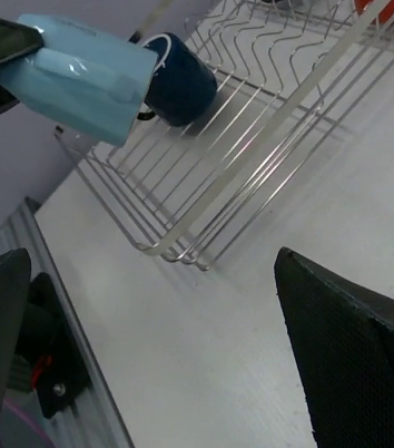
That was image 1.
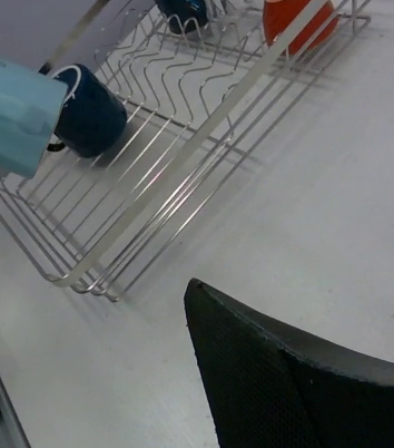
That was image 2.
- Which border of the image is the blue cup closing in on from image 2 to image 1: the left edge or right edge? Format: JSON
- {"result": "right edge"}
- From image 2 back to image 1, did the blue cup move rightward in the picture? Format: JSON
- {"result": "yes"}
